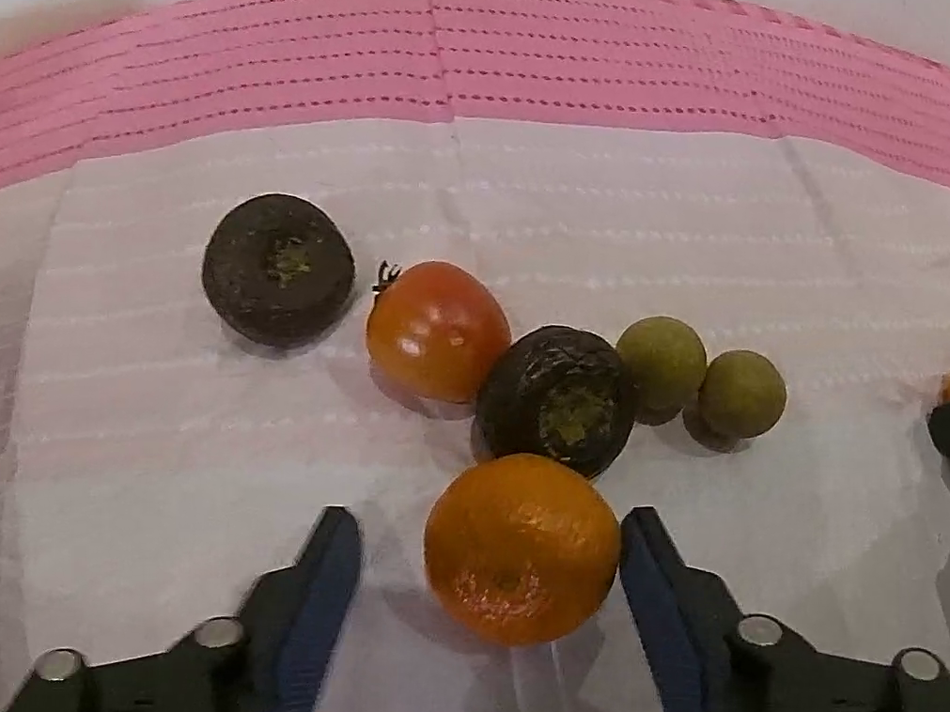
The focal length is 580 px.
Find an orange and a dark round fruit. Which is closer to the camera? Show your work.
Orange: at (519, 544), depth: about 9.9 cm
Dark round fruit: at (278, 269), depth: about 13.5 cm
Compare the depths: 9.9 < 13.5
Closer: orange
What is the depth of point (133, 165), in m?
0.18
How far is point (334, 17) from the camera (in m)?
0.24
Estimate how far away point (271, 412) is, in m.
0.14
